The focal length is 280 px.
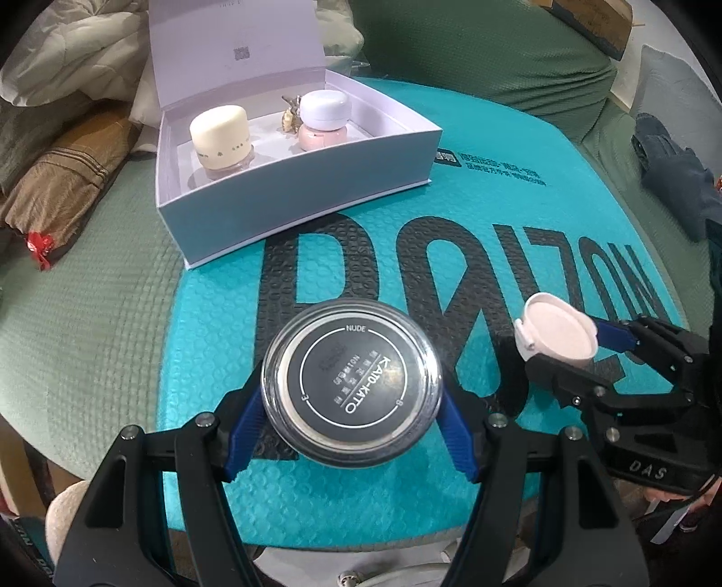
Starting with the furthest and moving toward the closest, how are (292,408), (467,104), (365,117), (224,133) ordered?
(467,104), (365,117), (224,133), (292,408)

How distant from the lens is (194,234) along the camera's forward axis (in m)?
0.153

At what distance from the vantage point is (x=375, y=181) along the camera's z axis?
20.6 centimetres

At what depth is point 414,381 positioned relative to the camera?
8.7 centimetres

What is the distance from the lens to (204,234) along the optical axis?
158 mm

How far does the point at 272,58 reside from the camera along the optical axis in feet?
0.805

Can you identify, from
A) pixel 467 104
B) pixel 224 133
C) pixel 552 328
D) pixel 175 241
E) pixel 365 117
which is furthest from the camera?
pixel 467 104

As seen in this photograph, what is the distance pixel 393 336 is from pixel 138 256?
0.216m

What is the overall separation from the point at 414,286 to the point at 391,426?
11.9 cm

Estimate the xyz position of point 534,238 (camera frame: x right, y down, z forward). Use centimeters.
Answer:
(18.1, -5.1, 22.9)

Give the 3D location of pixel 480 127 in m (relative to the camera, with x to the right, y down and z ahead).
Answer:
(0.205, -0.260, 0.353)

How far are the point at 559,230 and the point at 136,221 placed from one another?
1.444 feet

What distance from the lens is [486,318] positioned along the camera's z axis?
0.584 feet

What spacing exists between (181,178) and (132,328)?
0.520 feet

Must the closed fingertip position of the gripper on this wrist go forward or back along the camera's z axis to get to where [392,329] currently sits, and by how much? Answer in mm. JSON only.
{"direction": "back", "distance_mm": 34}

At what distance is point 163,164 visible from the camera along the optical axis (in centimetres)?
16.2

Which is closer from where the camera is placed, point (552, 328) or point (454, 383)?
point (454, 383)

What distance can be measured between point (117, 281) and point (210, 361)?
12.3cm

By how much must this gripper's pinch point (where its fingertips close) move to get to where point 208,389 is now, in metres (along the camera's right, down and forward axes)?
(-0.080, 0.021, 0.003)

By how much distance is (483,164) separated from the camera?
0.288m

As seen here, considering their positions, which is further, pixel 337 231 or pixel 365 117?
pixel 365 117

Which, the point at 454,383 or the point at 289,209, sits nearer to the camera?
the point at 454,383

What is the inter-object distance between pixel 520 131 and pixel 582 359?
1.496 ft

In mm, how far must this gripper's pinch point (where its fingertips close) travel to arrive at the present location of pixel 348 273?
70

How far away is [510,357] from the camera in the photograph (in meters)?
0.163

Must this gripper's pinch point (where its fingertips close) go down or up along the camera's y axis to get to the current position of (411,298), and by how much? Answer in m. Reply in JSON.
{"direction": "up", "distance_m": 0.029}

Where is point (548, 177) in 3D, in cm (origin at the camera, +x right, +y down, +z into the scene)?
(28.5, -16.3, 30.5)
